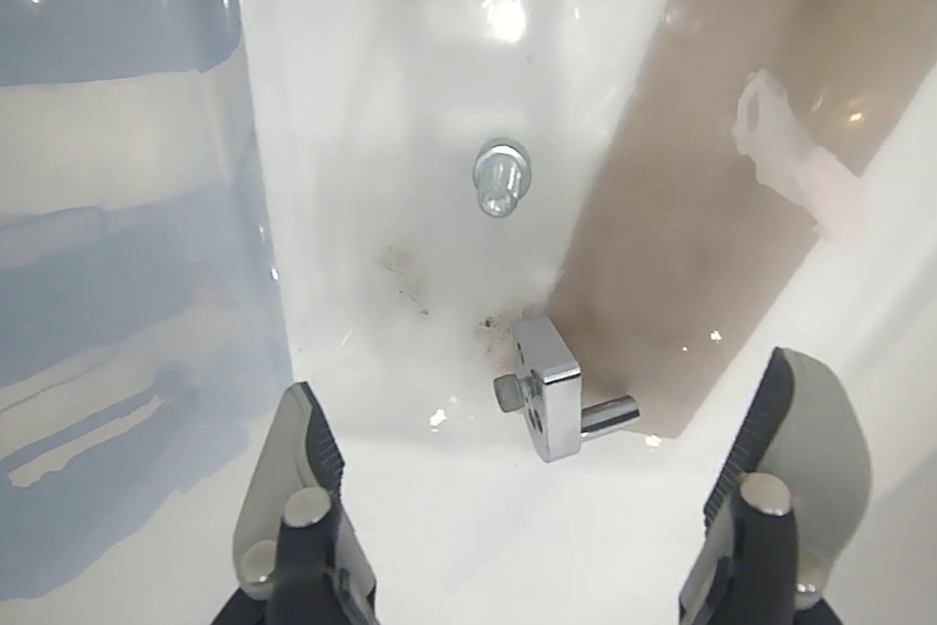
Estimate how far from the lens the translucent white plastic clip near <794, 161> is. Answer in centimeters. ~10.9 centimeters
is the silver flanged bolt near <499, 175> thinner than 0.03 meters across Yes
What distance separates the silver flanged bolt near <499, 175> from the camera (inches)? ~4.3 inches
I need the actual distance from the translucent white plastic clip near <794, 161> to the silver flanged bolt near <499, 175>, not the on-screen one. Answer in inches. ~2.7 inches
